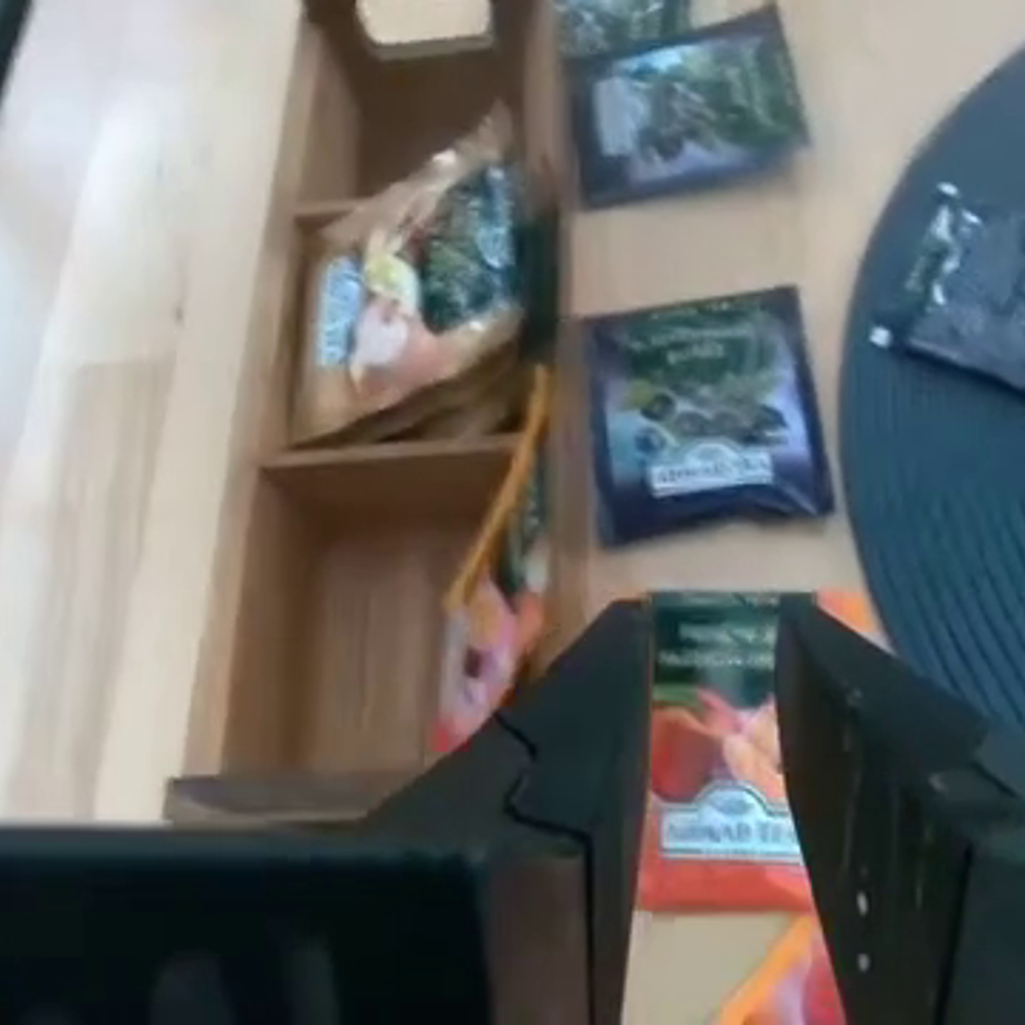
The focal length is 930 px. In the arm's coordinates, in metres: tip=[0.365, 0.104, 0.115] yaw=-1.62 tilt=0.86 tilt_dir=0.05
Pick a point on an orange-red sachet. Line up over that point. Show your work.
Orange-red sachet: pixel (713, 784)
Spot straight below the gripper: (733, 834)
Offset right in the image ≈ -0.004 m
Offset up in the image ≈ 0.012 m
Image right, in the arm's axes = (cos(yaw), sin(yaw)) = (cos(-1.62), sin(-1.62)) = (-0.049, -0.999)
Image up, in the arm's axes = (-sin(yaw), cos(yaw)) = (0.999, -0.049)
Move = offset right × image right + offset up × image up = -0.004 × (-0.049, -0.999) + 0.012 × (0.999, -0.049) = (0.012, 0.003) m
Goal = tip + move = (0.365, 0.104) + (0.012, 0.003) = (0.377, 0.107) m
Distance to move = √(0.012² + 0.003²) = 0.012 m
Already lined up (within 0.02 m)? 0.012 < 0.02, so yes
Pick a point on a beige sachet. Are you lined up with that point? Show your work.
Beige sachet: pixel (411, 271)
Spot straight below the gripper: (733, 834)
Offset right in the image ≈ -0.069 m
Offset up in the image ≈ 0.120 m
Image right, in the arm's axes = (cos(yaw), sin(yaw)) = (cos(-1.62), sin(-1.62)) = (-0.049, -0.999)
Image up, in the arm's axes = (-sin(yaw), cos(yaw)) = (0.999, -0.049)
Move = offset right × image right + offset up × image up = -0.069 × (-0.049, -0.999) + 0.120 × (0.999, -0.049) = (0.123, 0.063) m
Goal = tip + move = (0.365, 0.104) + (0.123, 0.063) = (0.488, 0.167) m
Distance to move = √(0.123² + 0.063²) = 0.138 m
Lined up (within 0.02 m)? 0.138 ≥ 0.02, so no
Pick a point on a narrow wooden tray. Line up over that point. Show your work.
Narrow wooden tray: pixel (360, 542)
Spot straight below the gripper: (733, 834)
Offset right in the image ≈ -0.094 m
Offset up in the image ≈ 0.073 m
Image right, in the arm's axes = (cos(yaw), sin(yaw)) = (cos(-1.62), sin(-1.62)) = (-0.049, -0.999)
Image up, in the arm's axes = (-sin(yaw), cos(yaw)) = (0.999, -0.049)
Move = offset right × image right + offset up × image up = -0.094 × (-0.049, -0.999) + 0.073 × (0.999, -0.049) = (0.078, 0.090) m
Goal = tip + move = (0.365, 0.104) + (0.078, 0.090) = (0.443, 0.194) m
Distance to move = √(0.078² + 0.090²) = 0.119 m
Already lined up (within 0.02 m)? 0.119 ≥ 0.02, so no
